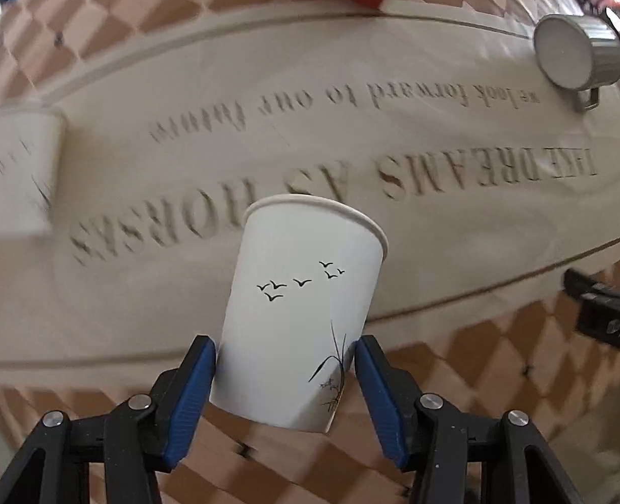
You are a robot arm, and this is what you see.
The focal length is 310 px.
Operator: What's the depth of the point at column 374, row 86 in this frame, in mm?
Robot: 195
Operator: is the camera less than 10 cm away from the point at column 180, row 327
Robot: no
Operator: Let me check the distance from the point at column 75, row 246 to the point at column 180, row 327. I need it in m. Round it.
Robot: 0.10
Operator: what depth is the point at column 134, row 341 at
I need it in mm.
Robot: 185
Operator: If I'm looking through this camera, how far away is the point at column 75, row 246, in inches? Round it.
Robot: 7
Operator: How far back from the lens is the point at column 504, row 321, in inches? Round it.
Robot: 8
